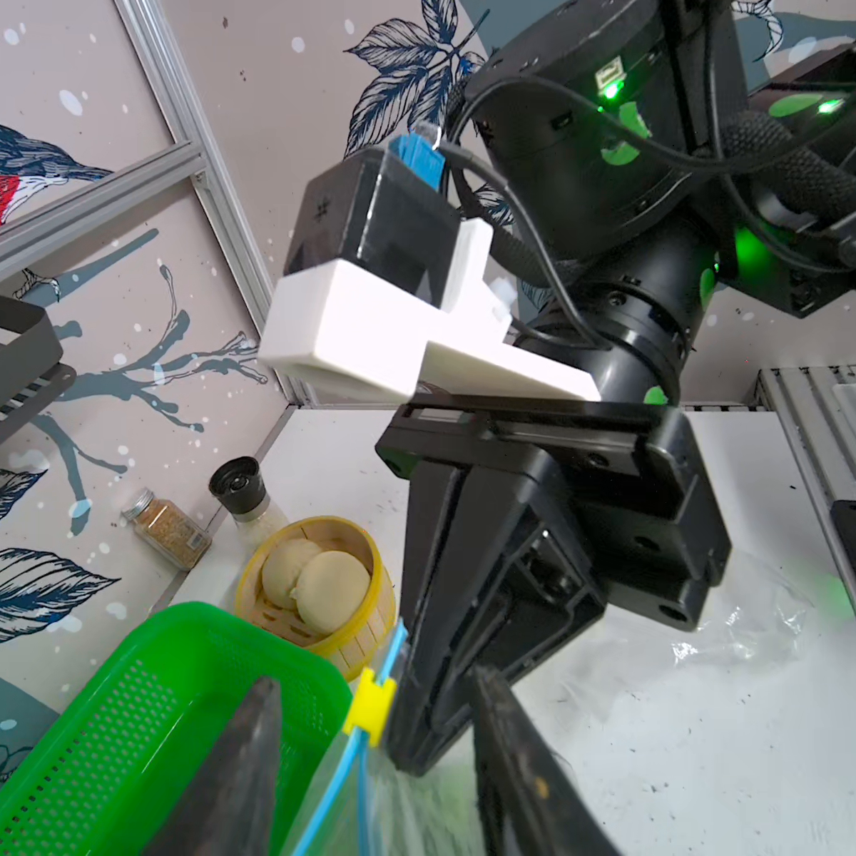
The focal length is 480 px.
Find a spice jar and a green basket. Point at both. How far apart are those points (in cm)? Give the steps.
Spice jar: at (160, 521), depth ≈ 63.3 cm
Green basket: at (93, 792), depth ≈ 43.5 cm
Gap in the image plane ≈ 19.2 cm
Depth gap = 63.3 − 43.5 = 19.8 cm
Straight-line distance = √(gap in the image plane² + depth gap²) = √(19.2² + 19.8²) = 27.6 cm
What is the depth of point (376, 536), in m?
0.614
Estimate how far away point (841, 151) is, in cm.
15.8
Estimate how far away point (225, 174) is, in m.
0.721
